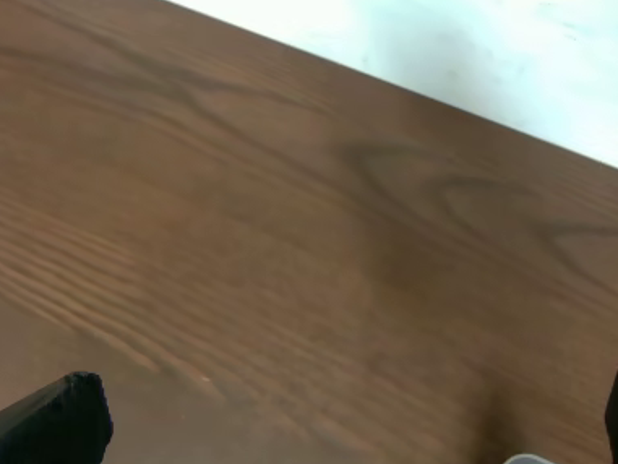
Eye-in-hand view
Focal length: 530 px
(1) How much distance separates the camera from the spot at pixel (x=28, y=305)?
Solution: Along the camera's viewing axis, the spot at pixel (x=28, y=305) is 45.4 centimeters out.
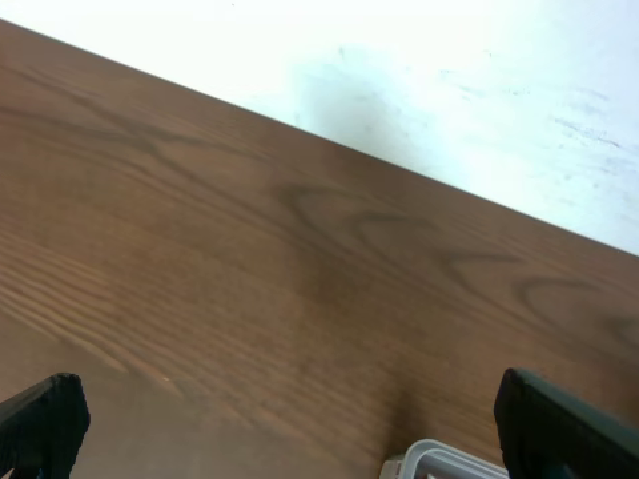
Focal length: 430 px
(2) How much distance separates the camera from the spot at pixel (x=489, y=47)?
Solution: Along the camera's viewing axis, the spot at pixel (x=489, y=47) is 39.6 centimeters out.
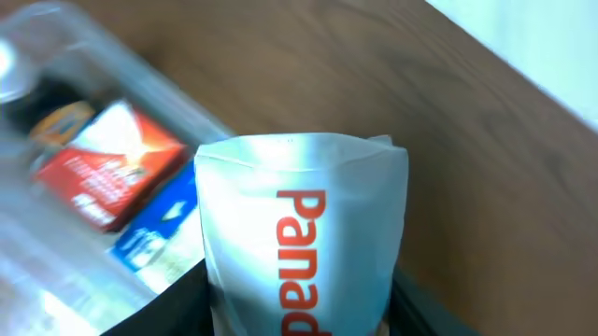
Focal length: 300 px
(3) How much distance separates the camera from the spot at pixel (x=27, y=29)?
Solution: Along the camera's viewing axis, the spot at pixel (x=27, y=29) is 18.6 centimeters out.
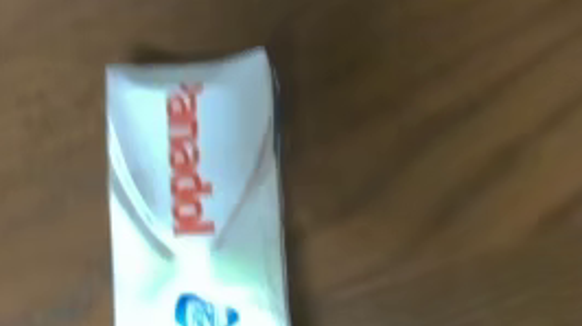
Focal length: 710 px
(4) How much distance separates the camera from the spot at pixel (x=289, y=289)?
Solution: Along the camera's viewing axis, the spot at pixel (x=289, y=289) is 22.0 centimeters out.
